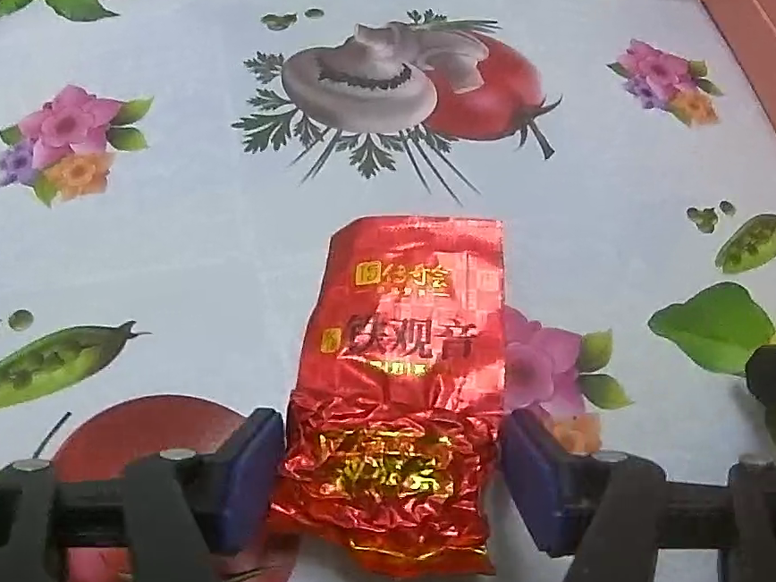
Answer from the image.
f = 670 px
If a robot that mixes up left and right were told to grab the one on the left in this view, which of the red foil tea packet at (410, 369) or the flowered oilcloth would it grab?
the red foil tea packet
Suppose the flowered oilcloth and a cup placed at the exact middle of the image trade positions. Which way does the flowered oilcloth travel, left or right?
right
